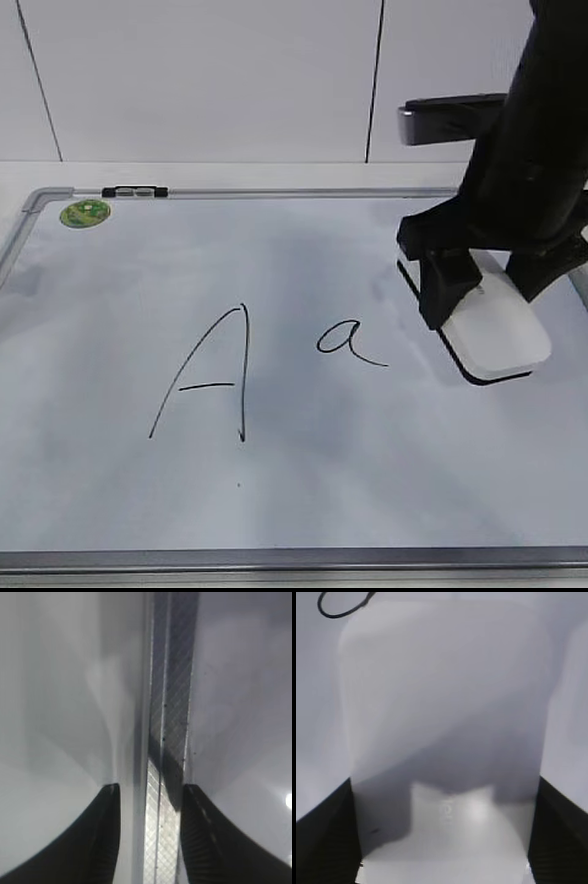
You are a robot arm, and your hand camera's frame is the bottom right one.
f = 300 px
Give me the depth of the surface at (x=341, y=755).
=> approx. 23.9 cm
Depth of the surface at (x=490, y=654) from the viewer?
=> approx. 8.3 cm
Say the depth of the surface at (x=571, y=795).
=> approx. 23.1 cm
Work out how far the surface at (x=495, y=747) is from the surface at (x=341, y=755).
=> approx. 17.6 cm
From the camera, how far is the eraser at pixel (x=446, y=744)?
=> approx. 9.0 cm
